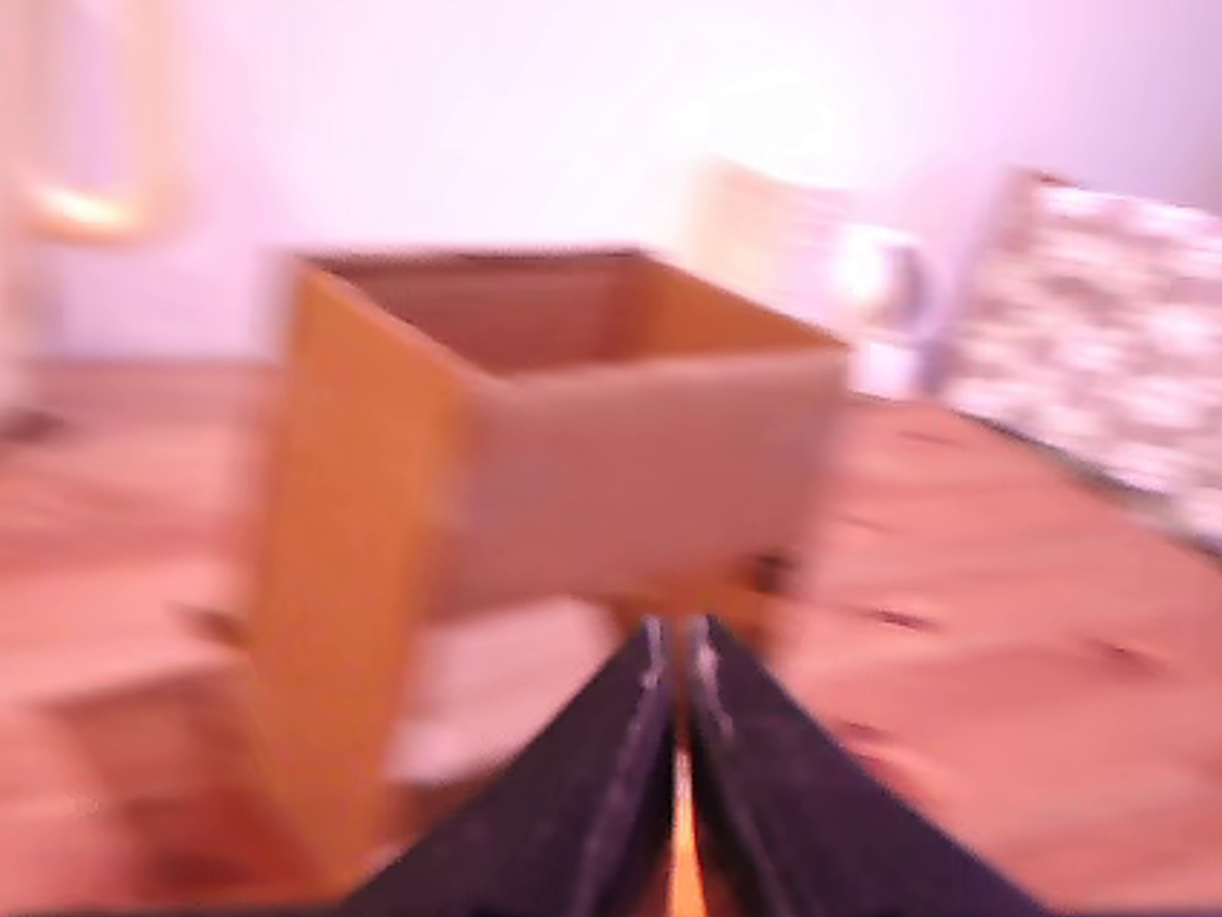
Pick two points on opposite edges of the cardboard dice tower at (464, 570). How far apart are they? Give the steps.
Real span ≈ 17.0 cm
Edge pixels: (258, 547), (767, 606)
Apparent span = √((767 − 258)² + (606 − 547)²) = 512 px
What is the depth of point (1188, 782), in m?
0.515
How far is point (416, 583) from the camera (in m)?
0.338
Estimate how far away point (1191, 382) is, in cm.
79.2
